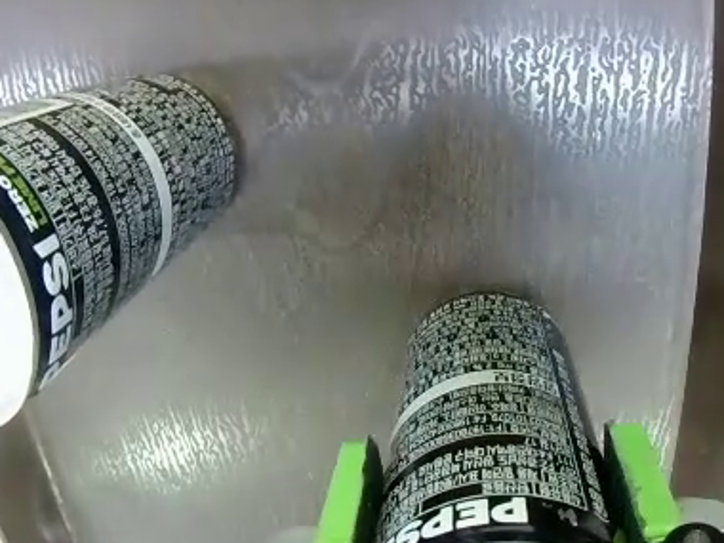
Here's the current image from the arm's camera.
Q1. distance camera the spot at pixel 568,490
A1. The spot at pixel 568,490 has a depth from the camera of 114 mm.

Q2. I'm wondering how far the black Pepsi can located at 488,433 is from the spot at pixel 568,490.
A2. From the spot at pixel 568,490 to the black Pepsi can located at 488,433 it is 21 mm.

Q3. Of the black Pepsi can located at 488,433 and the spot at pixel 385,172, which lies nearer to the camera?
A3. Looking at the black Pepsi can located at 488,433 and the spot at pixel 385,172, what sits nearer the lens is the black Pepsi can located at 488,433.

Q4. The spot at pixel 723,168 — depth?
A4. The z-distance from the camera to the spot at pixel 723,168 is 186 mm.

Q5. how far away is the spot at pixel 665,37 from the camera in this shot
A5. The camera sees the spot at pixel 665,37 at a depth of 177 mm.

Q6. State how much farther from the camera the spot at pixel 713,31 is than the spot at pixel 522,418.
A6. The depth offset of the spot at pixel 713,31 relative to the spot at pixel 522,418 is 40 mm.

Q7. Depth of the spot at pixel 641,63 from the viewer?
A7. The depth of the spot at pixel 641,63 is 181 mm.

Q8. How far off is the spot at pixel 713,31 from the spot at pixel 723,168?
A8. The spot at pixel 713,31 lies at a distance from the spot at pixel 723,168 of about 42 mm.

